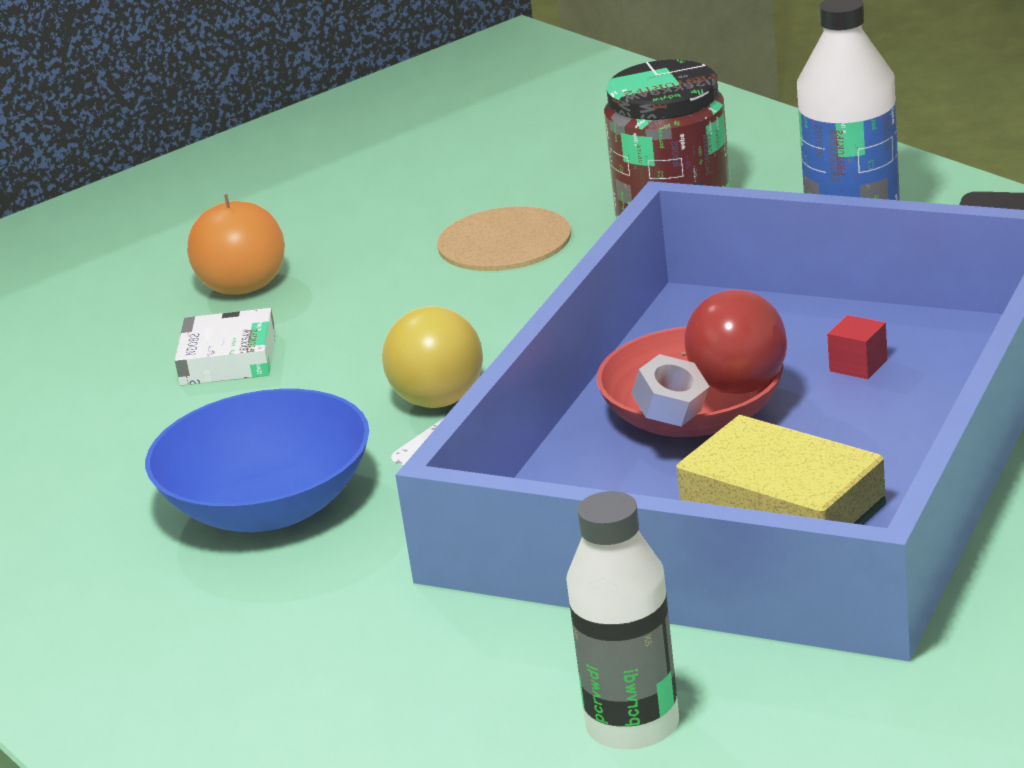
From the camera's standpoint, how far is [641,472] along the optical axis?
147.7cm

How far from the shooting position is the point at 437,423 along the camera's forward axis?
1566 mm

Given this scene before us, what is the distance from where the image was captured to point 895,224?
5.244 feet

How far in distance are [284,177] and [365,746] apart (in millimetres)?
774

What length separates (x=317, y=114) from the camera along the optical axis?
206.0 centimetres

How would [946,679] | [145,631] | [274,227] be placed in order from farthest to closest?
[274,227] > [145,631] > [946,679]

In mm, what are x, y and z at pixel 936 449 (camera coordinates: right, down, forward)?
(235, 36, 1323)

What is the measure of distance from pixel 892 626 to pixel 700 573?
0.11 meters

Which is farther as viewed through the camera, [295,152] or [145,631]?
[295,152]

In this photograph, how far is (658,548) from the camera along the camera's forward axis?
131.5 centimetres

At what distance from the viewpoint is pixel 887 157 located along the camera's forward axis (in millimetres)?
1666

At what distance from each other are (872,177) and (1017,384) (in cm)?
26.7

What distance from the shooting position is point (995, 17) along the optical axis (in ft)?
12.73

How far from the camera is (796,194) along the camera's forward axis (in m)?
1.63

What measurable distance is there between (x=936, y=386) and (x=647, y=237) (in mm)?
241

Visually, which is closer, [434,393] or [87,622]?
[87,622]

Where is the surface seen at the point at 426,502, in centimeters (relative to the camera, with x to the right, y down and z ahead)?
(-4.9, 6.8, 136.9)
